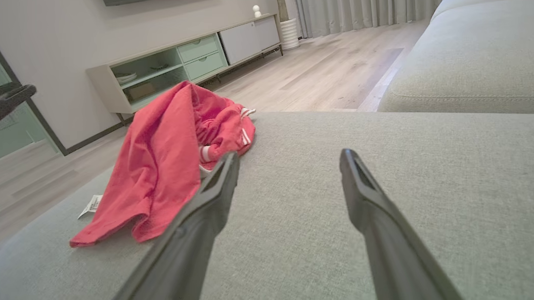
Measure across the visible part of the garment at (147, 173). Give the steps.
Physical size ≈ 28.2 cm
Edge pixels: (73, 246), (226, 98)
Apparent size = sqrt((226 - 73)^2 + (246 - 98)^2) = 213 px
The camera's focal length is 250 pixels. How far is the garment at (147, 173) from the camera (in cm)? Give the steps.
Depth = focal length * physical size / apparent size = 250 * 28.2 / 213 = 33.1 cm
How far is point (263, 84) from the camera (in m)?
2.139
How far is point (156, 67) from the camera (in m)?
2.115
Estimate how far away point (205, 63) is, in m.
2.204
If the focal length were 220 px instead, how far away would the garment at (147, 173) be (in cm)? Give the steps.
Depth = focal length * physical size / apparent size = 220 * 28.2 / 213 = 29.1 cm
